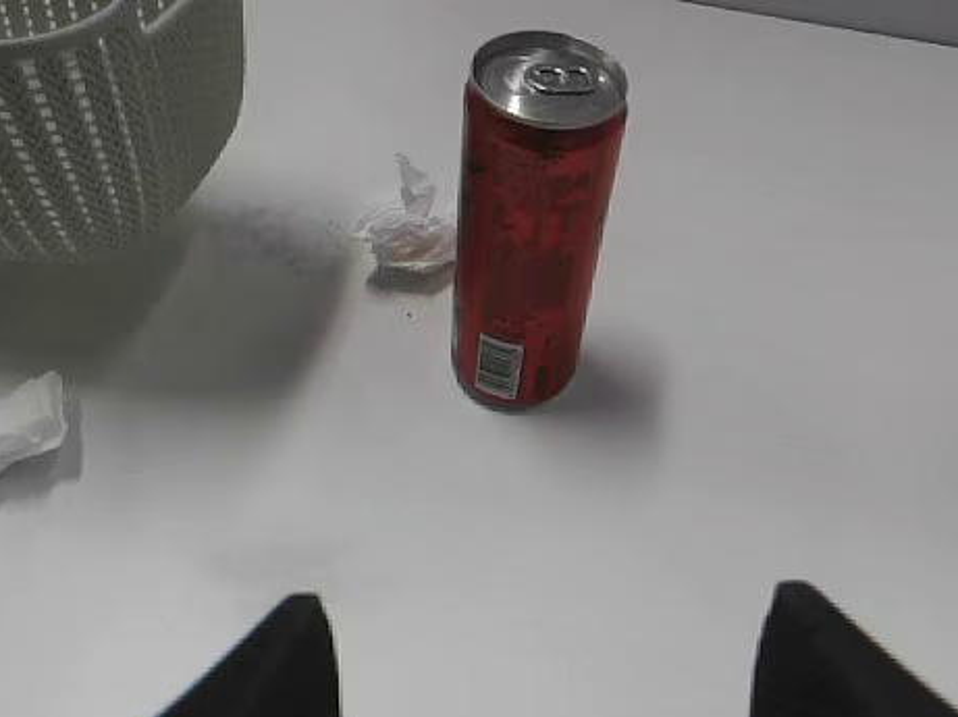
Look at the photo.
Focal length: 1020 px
Quick one: gripper-relative move to the basket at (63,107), all three components?
a. left by 15 centimetres, up by 4 centimetres, forward by 25 centimetres
b. right by 15 centimetres, up by 4 centimetres, forward by 25 centimetres
c. left by 15 centimetres, down by 4 centimetres, forward by 25 centimetres
d. right by 15 centimetres, down by 4 centimetres, forward by 25 centimetres
a

Determine the axial distance between the fingertips and the cola.
a. 56 centimetres
b. 26 centimetres
c. 18 centimetres
d. 38 centimetres
b

